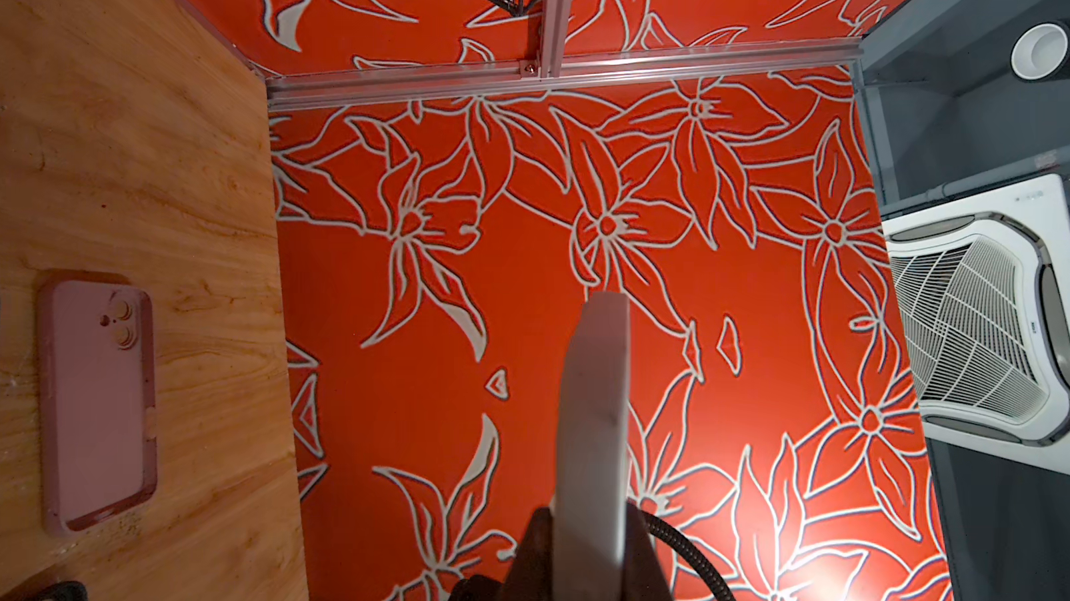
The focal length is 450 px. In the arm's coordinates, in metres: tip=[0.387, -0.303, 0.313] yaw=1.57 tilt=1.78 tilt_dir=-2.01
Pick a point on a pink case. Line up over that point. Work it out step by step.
Pink case: pixel (93, 316)
Where the gripper would land: left of the picture
Error right in the picture ~ -0.223 m, ignoring height (the point only appears right of the landing spot because of the viewpoint)
Error up in the picture ~ 0.155 m
Picture right, in the arm's axes = (cos(yaw), sin(yaw)) = (cos(1.57), sin(1.57)) = (0.001, 1.000)
Picture up, in the arm's axes = (-sin(yaw), cos(yaw)) = (-1.000, 0.001)
Move = error right * picture right + error up * picture up = -0.223 * (0.001, 1.000) + 0.155 * (-1.000, 0.001) = (-0.155, -0.223) m
Goal = tip + move = (0.387, -0.303) + (-0.155, -0.223) = (0.232, -0.526) m
Length of the move = sqrt((-0.155)**2 + (-0.223)**2) = 0.272 m
Lined up to begin with (within 0.02 m)? 0.272 >= 0.02, so no
